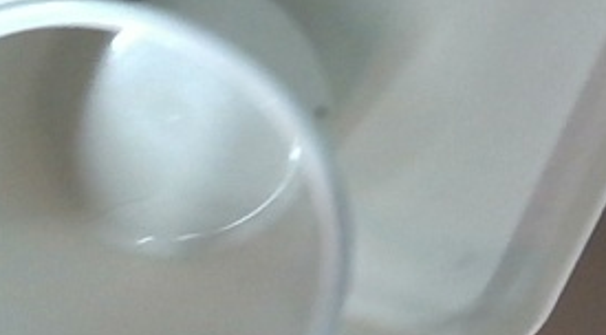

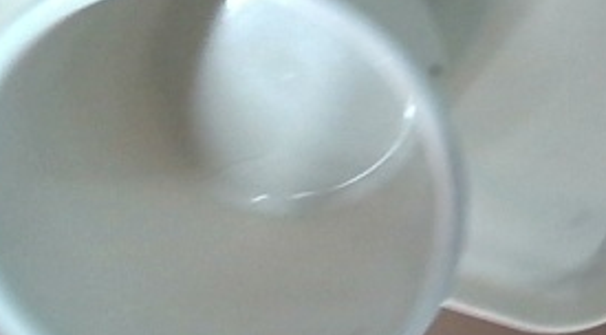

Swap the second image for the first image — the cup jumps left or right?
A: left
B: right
A
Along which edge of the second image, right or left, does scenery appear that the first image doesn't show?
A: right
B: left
B
